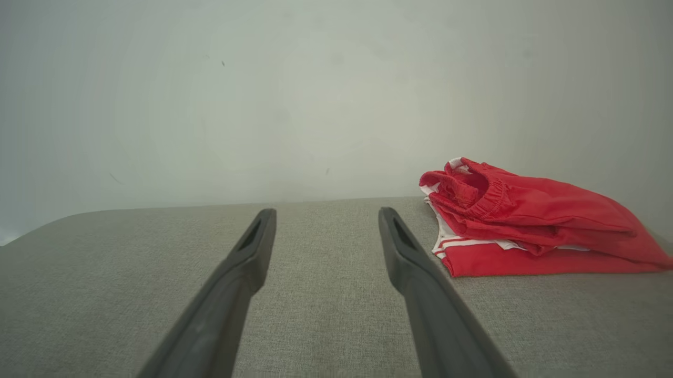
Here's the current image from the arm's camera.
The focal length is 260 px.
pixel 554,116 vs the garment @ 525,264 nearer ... garment @ 525,264
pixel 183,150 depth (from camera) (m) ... 0.579
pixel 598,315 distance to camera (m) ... 0.194
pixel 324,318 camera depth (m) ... 0.215
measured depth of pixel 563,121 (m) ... 0.463
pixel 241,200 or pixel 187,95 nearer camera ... pixel 187,95
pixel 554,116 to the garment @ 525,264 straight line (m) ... 0.378
